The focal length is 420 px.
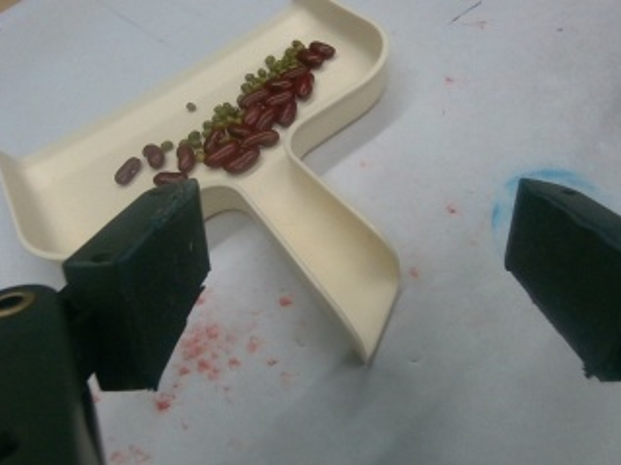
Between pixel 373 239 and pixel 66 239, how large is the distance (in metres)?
0.135

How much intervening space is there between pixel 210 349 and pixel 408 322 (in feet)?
0.221

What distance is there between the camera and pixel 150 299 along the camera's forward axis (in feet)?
0.263

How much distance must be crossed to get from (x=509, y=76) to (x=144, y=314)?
181 millimetres

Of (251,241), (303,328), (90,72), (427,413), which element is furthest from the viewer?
(90,72)

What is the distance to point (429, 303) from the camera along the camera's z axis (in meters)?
0.138

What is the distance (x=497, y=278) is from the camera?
0.137 meters

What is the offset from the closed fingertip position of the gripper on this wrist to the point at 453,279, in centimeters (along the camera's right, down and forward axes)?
(3.7, 2.1, 3.3)

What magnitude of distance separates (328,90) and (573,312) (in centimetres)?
15.5

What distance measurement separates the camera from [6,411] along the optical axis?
53 millimetres

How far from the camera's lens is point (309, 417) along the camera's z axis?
127 millimetres

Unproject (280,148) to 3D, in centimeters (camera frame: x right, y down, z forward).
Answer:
(-1.3, -3.8, 19.0)

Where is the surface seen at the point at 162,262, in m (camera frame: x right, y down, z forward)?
(-0.029, 0.006, 0.085)

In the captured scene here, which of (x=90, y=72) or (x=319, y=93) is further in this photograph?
(x=90, y=72)

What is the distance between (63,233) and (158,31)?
146 millimetres

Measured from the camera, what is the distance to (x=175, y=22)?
0.879ft

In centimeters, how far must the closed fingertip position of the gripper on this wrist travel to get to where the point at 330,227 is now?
5.5

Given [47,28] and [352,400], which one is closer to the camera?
[352,400]

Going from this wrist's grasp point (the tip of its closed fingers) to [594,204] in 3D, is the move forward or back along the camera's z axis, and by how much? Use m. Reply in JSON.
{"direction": "back", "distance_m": 0.022}

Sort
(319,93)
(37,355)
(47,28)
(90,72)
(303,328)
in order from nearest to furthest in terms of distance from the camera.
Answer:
(37,355)
(303,328)
(319,93)
(90,72)
(47,28)

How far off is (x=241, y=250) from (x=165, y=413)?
0.200 ft

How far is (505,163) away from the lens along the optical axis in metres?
0.160

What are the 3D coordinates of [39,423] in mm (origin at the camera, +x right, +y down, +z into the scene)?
(-32, 22, 51)

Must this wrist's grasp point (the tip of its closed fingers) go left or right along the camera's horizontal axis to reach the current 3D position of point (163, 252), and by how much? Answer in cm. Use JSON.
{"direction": "left", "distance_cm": 4.0}

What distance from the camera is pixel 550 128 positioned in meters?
0.164

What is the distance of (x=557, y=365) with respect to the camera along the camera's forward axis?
0.119 metres
